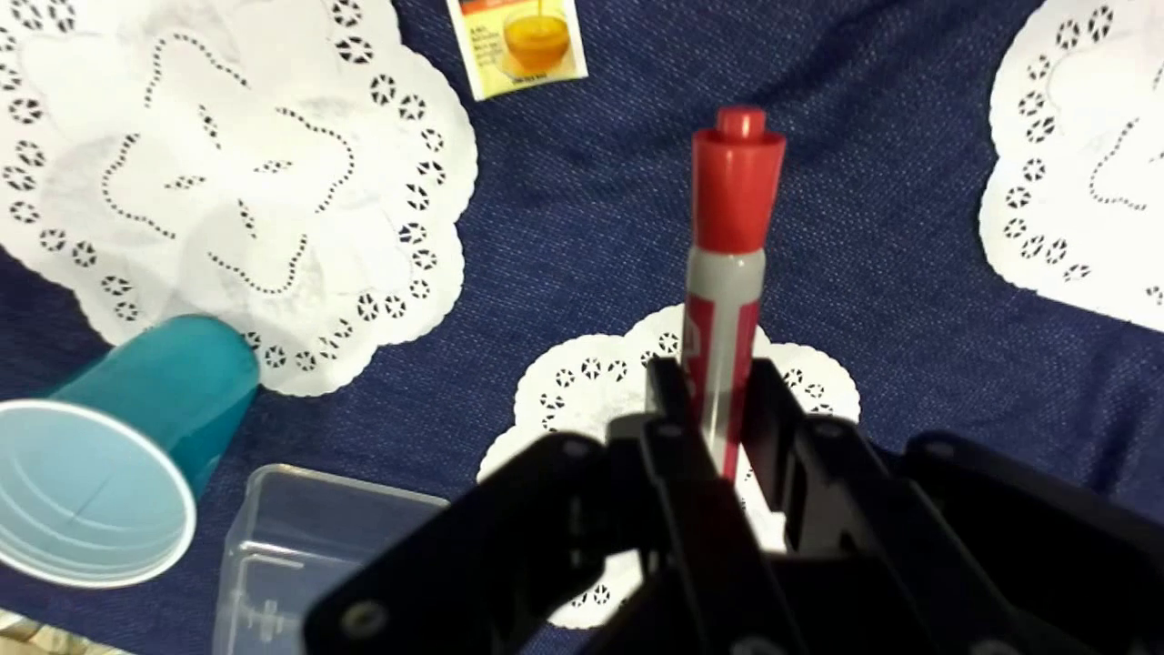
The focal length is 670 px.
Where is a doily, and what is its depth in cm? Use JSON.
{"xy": [240, 144], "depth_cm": 31.8}
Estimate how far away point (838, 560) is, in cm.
9.5
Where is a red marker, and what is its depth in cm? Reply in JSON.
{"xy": [737, 151], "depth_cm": 13.0}
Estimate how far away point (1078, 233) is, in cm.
36.0
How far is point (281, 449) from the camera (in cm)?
39.4
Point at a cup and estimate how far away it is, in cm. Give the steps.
Position in the image: (115, 444)
Opposite edges: (129, 341), (129, 584)
Span in the image = 584 − 341 = 243 px
Actual span ≈ 11.0 cm
Distance from the camera = focal length × actual span ÷ span in the image = 670 × 11.0 ÷ 243 = 30.3 cm
